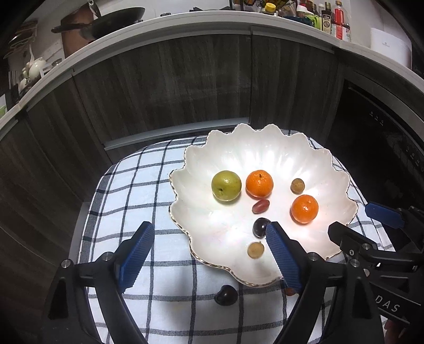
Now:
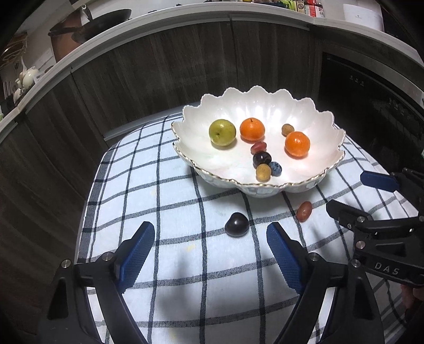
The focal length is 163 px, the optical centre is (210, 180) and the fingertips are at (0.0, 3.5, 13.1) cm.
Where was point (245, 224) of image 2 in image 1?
[234, 296]
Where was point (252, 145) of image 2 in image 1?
[256, 202]
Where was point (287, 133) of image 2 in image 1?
[296, 191]
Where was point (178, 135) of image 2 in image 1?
[176, 189]
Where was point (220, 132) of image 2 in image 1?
[224, 189]
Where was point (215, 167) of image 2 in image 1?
[213, 229]
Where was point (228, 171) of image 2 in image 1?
[226, 234]
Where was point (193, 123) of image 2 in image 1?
[196, 167]
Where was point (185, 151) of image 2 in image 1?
[180, 212]
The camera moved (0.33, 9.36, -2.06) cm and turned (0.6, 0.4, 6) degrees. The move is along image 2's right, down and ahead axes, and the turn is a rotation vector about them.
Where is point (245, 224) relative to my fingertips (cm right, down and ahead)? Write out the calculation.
Same point in image 1: (234, 296)
Lens distortion: too large to triangulate
Estimated depth ≈ 18.1 cm
Right of the camera ≈ 4.1 cm
Down from the camera ≈ 5.1 cm
Offset = (right, down, depth) − fingertips = (4.1, 5.1, 18.1) − (0.0, 3.5, 13.1) = (4.1, 1.6, 5.0) cm
Is that point where the fingertips would close? no
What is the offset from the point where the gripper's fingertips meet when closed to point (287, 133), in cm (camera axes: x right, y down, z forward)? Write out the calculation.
Same point in image 1: (296, 191)
Lens distortion: too large to triangulate
Estimated depth ≈ 27.7 cm
Right of the camera ≈ 14.7 cm
Down from the camera ≈ -8.9 cm
Offset = (right, down, depth) − fingertips = (14.7, -8.9, 27.7) − (0.0, 3.5, 13.1) = (14.7, -12.4, 14.6) cm
Is that point where the fingertips would close? no
